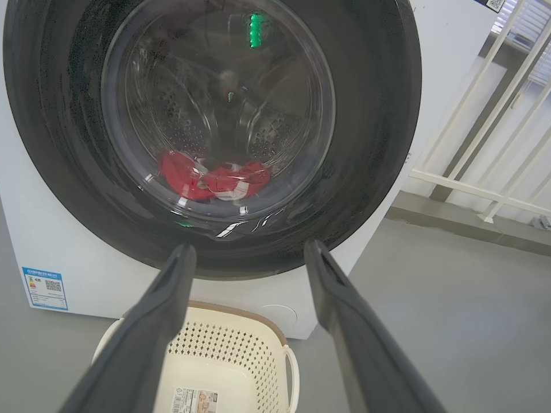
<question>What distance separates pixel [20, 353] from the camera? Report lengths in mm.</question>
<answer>I'd say 430 mm.</answer>
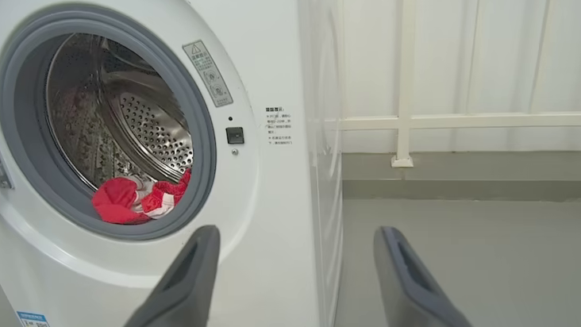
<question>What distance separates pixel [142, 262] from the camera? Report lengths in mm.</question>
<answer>I'd say 581 mm.</answer>
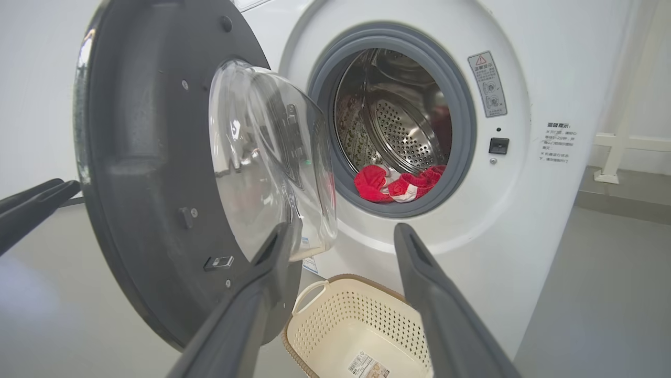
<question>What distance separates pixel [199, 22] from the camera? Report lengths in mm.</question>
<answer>I'd say 224 mm.</answer>
